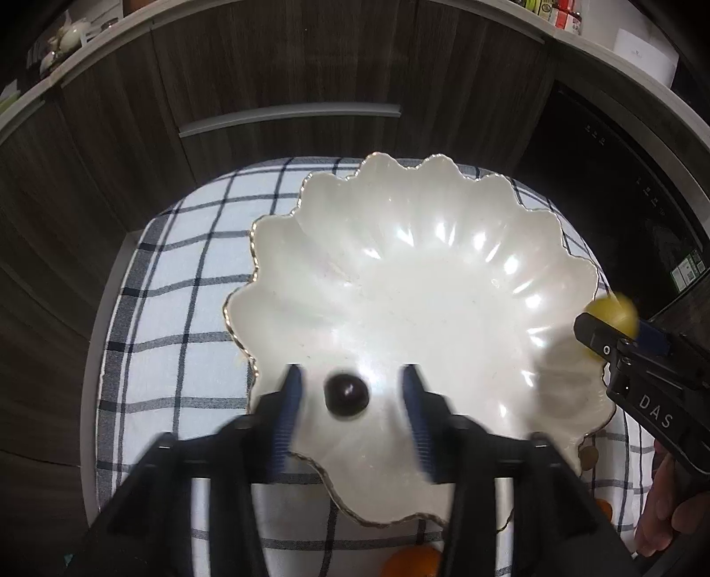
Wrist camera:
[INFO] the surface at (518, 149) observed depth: 620mm
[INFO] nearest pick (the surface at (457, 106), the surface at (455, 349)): the surface at (455, 349)
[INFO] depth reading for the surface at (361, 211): 220mm
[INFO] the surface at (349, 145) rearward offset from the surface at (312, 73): 195mm
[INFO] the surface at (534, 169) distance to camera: 586mm
